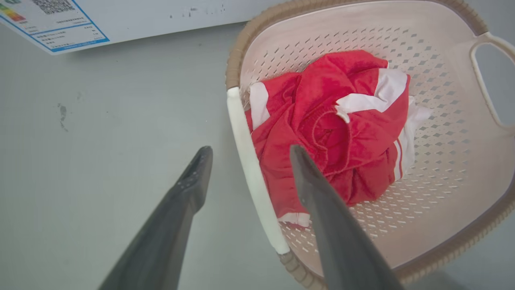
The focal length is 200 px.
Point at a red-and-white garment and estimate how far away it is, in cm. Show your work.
Location: (342, 133)
Edges: (313, 62), (368, 200)
Size in the image = √((368 − 313)² + (200 − 62)²) = 149 px
True size ≈ 20.4 cm
Depth = focal length × true size ÷ size in the image = 200 × 20.4 ÷ 149 = 27.4 cm
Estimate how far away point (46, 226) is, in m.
0.27
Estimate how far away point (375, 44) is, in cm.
26.9
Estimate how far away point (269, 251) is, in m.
0.30
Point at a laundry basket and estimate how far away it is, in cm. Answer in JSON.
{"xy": [442, 169], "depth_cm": 26.9}
